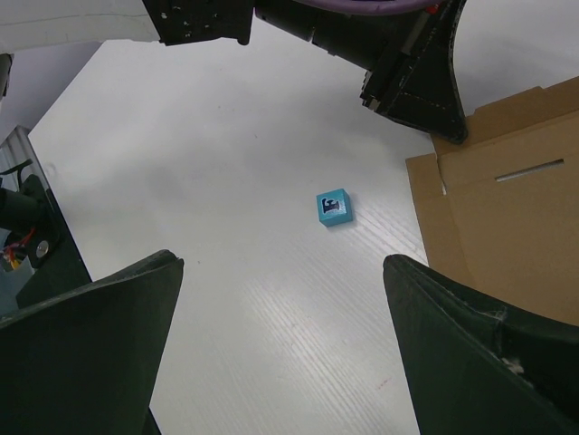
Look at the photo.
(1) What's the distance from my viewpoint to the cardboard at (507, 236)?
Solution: 286 mm
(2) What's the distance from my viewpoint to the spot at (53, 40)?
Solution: 269 mm
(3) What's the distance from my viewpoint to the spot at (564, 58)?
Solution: 313 mm
